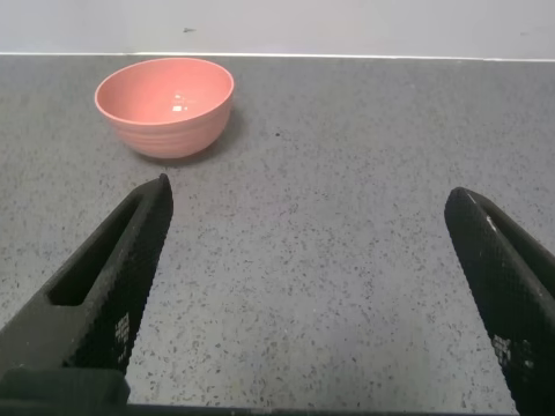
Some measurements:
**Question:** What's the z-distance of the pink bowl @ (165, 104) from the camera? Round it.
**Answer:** about 45 cm

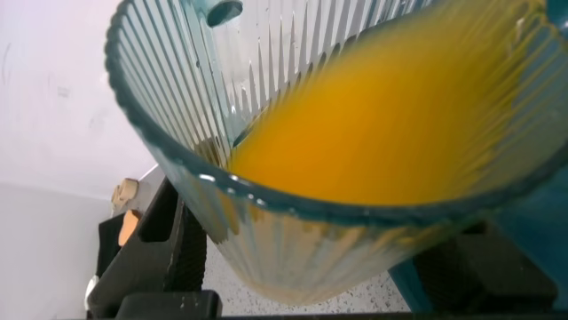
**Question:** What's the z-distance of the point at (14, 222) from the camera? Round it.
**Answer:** about 82 cm

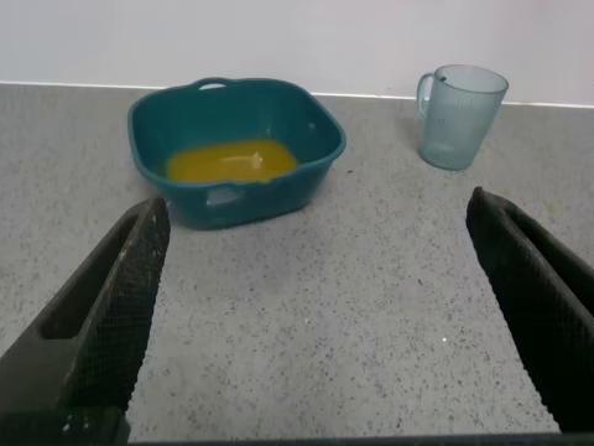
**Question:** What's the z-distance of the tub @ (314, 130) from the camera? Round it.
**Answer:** about 47 cm

